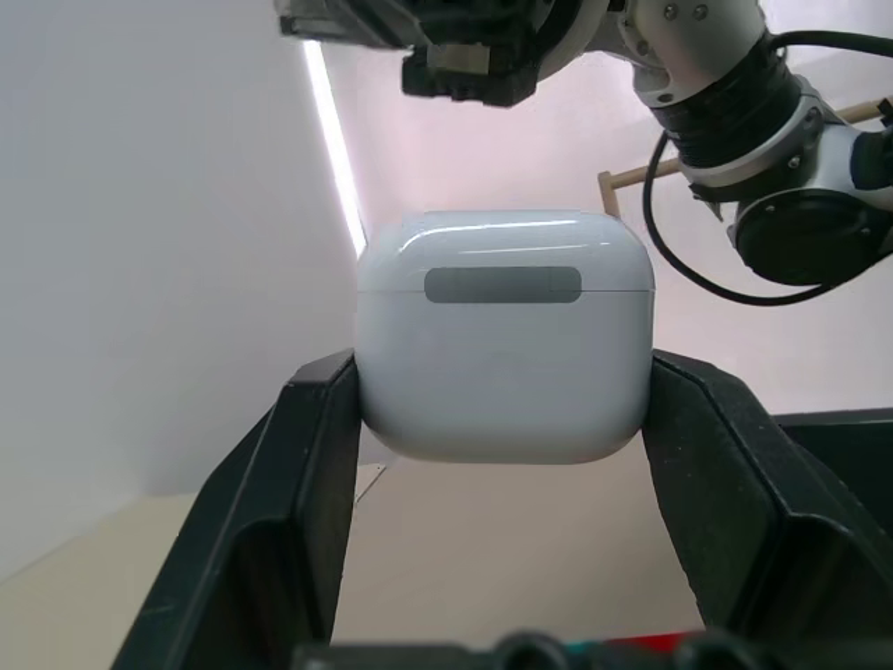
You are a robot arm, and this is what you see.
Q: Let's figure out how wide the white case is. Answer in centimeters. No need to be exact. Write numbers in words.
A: Five centimetres.
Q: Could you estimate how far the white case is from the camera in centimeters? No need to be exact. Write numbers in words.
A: Nine centimetres.
